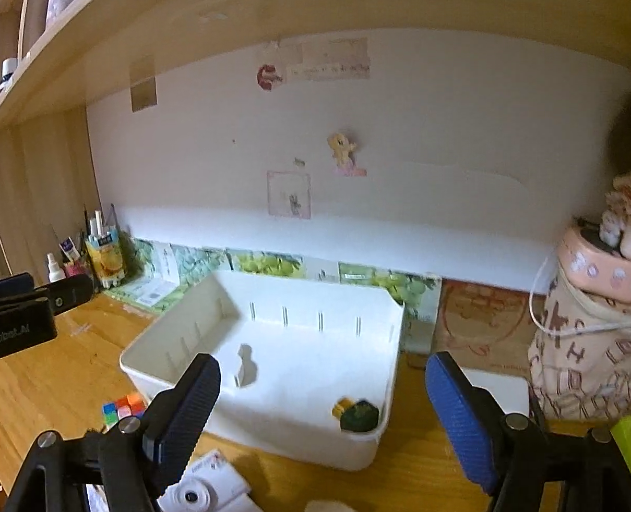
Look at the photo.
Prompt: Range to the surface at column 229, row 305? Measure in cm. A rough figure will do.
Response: Approx. 56 cm.

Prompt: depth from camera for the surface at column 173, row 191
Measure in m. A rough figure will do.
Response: Approx. 0.58 m.

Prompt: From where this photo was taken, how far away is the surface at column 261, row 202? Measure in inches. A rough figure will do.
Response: Approx. 20 in.

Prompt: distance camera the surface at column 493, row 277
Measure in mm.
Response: Approx. 412 mm.

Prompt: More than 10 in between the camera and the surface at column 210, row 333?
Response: Yes.

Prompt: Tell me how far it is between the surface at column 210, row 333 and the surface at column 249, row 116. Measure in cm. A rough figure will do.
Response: Approx. 36 cm.

